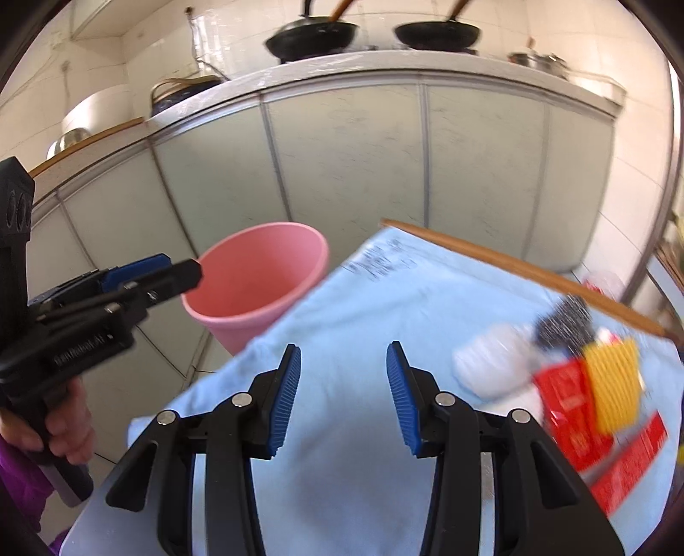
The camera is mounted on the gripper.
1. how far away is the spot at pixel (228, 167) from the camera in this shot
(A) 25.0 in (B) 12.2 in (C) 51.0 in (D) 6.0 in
A
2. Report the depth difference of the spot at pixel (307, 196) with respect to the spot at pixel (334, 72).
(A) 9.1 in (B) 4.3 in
A
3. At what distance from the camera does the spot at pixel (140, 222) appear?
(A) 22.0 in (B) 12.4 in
A
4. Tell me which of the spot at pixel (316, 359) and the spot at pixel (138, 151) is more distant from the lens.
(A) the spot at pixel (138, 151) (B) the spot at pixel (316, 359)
A
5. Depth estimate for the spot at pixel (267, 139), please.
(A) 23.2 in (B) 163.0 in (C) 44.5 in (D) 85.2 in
A
